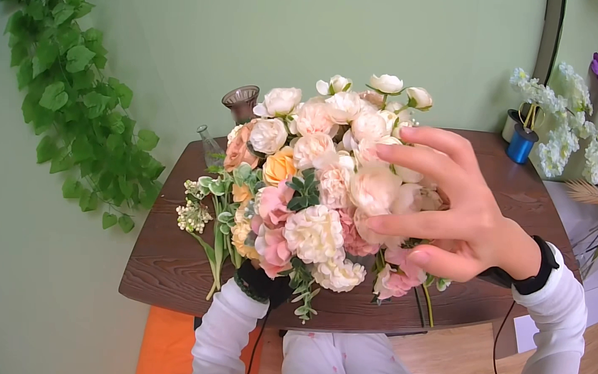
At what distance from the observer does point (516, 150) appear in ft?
1.840

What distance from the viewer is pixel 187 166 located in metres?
0.844

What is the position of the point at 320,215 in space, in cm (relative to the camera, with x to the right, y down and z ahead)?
(1.5, 2.1, 18.4)

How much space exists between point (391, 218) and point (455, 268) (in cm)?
6.0

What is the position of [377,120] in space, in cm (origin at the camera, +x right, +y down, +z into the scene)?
(7.2, -6.4, 23.0)

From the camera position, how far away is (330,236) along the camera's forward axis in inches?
7.13

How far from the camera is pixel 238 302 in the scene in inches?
12.52

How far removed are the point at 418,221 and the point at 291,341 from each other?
54.4cm

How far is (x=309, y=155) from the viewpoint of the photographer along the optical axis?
8.55 inches

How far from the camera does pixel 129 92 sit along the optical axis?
54.6cm

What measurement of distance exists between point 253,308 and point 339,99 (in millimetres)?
284

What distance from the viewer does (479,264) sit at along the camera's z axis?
5.92 inches

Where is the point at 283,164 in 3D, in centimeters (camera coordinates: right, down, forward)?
(-1.4, -2.1, 24.2)

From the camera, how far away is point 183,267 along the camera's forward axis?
538 mm

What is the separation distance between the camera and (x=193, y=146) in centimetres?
89.9

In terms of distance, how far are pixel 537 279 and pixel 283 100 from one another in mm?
306
